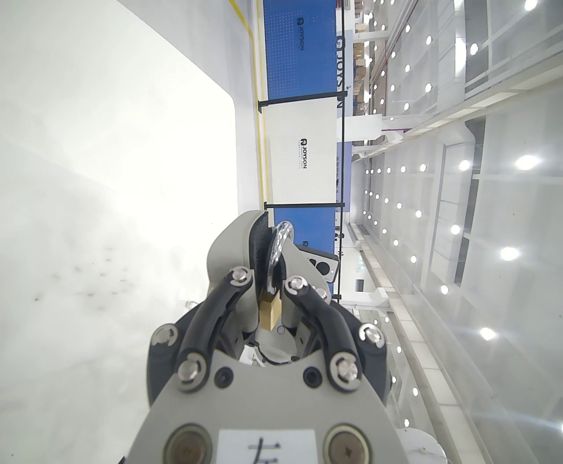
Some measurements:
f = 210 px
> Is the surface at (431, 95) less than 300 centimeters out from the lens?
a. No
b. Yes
a.
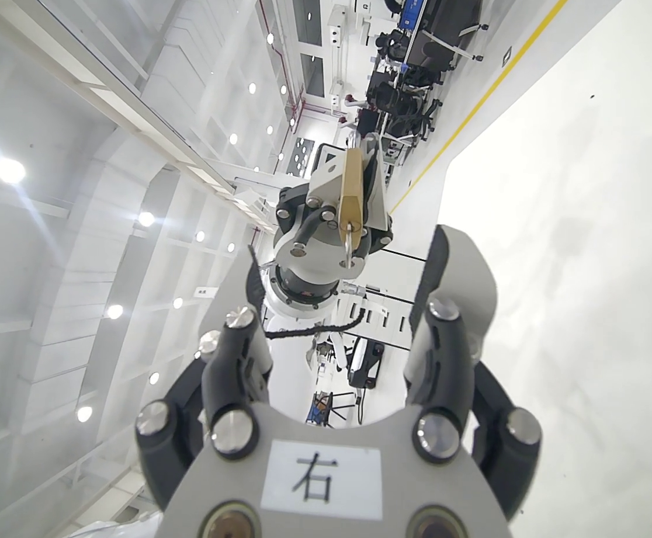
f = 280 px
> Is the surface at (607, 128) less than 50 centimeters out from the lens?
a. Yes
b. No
a.
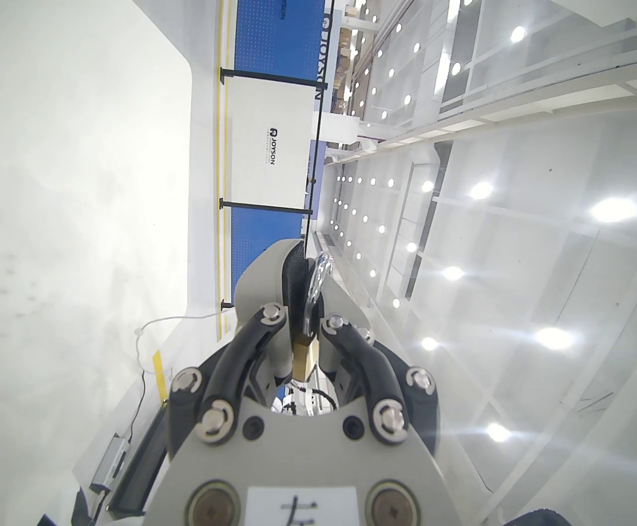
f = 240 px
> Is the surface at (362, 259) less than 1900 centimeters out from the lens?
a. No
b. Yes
b.
